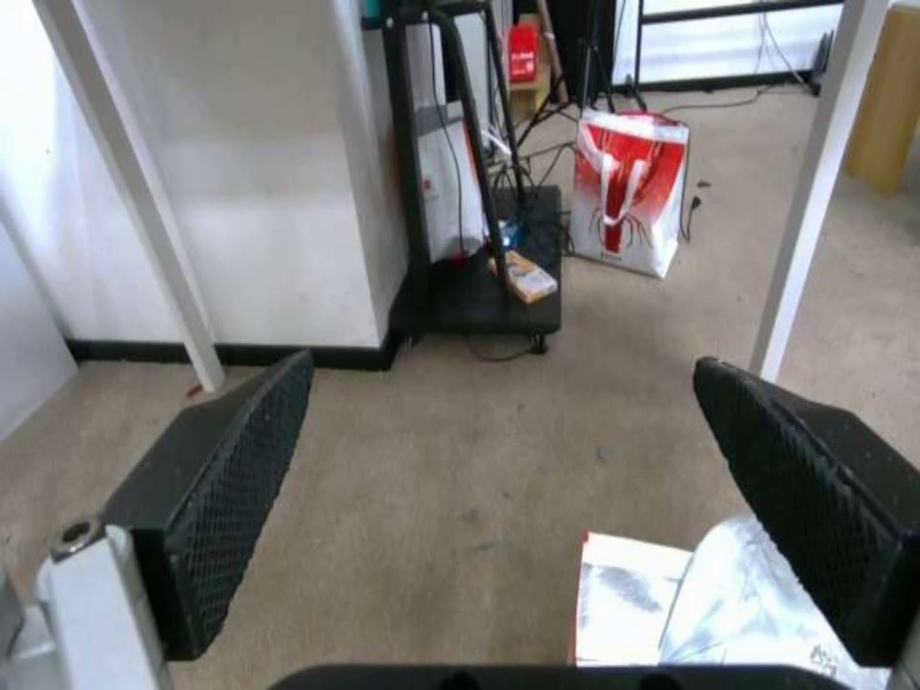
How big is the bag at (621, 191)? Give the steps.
True size ≈ 27.7 cm
Edges: (574, 187), (682, 198)
Apparent size = √((682 - 574)² + (198 - 187)²) = 109 px
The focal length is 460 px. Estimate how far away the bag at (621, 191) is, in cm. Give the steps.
Distance = focal length × true size / apparent size = 460 × 27.7 / 109 = 116.9 cm
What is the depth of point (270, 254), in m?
1.007
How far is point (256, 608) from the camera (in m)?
0.722
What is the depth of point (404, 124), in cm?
95.3
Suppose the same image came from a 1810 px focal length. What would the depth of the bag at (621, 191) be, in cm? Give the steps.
Distance = focal length × true size / apparent size = 1810 × 27.7 / 109 = 460.0 cm
